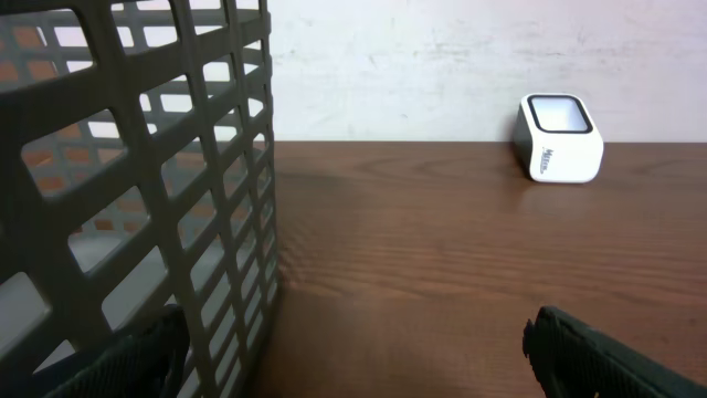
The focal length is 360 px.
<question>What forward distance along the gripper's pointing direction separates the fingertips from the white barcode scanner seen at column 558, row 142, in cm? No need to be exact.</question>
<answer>37 cm</answer>
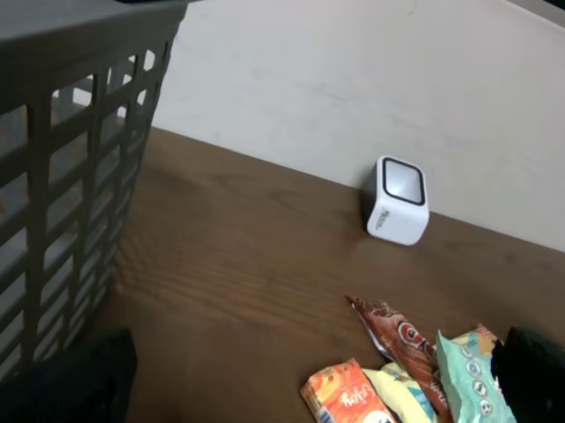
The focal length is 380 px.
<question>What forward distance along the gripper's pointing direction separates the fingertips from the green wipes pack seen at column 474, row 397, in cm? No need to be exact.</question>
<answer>14 cm</answer>
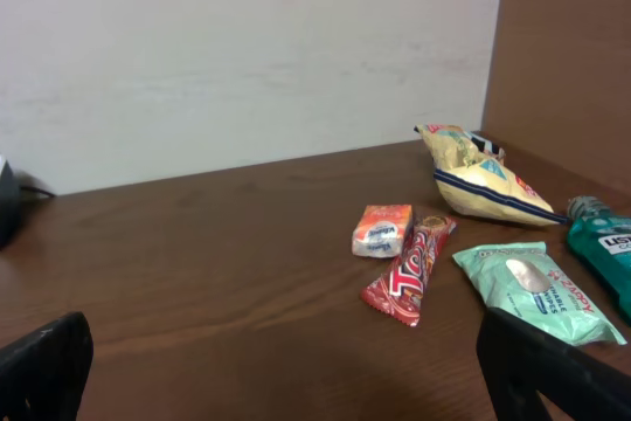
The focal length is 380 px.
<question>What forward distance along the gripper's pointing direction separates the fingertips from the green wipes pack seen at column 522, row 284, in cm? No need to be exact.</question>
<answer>18 cm</answer>
